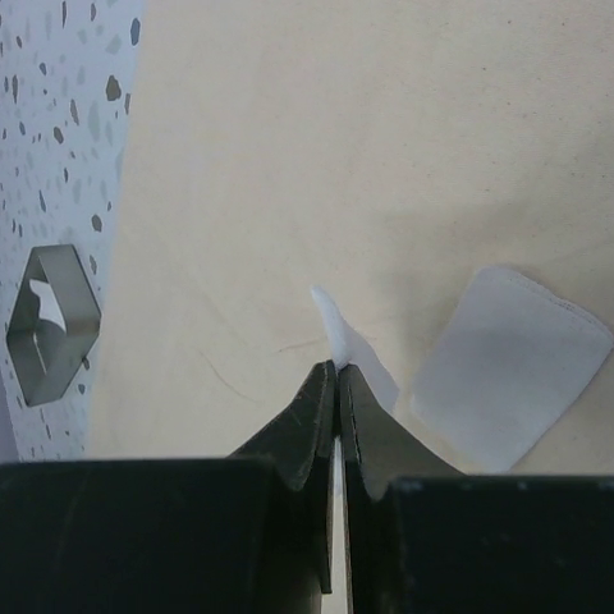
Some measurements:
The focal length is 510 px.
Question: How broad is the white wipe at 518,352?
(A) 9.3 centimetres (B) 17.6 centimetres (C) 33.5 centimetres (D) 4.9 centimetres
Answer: D

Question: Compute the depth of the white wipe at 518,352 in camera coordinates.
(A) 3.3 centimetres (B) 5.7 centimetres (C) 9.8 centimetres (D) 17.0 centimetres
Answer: D

